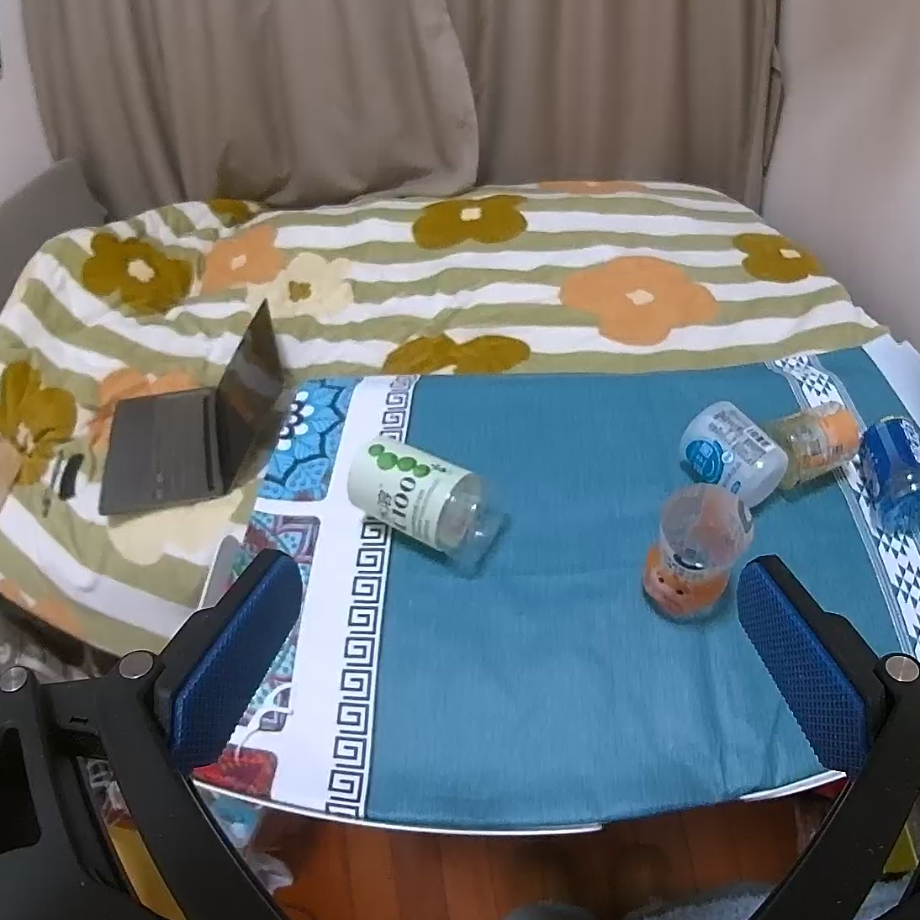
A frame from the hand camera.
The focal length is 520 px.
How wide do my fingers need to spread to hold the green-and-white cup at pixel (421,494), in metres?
Around 0.062 metres.

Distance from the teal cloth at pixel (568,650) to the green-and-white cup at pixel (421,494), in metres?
Around 0.146 metres.

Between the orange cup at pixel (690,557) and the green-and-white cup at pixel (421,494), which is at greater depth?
The green-and-white cup.

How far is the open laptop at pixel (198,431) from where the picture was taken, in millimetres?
Around 736 millimetres.

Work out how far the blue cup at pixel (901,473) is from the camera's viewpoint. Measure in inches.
Around 13.6 inches.

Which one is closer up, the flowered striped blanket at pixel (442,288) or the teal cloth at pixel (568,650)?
The teal cloth.

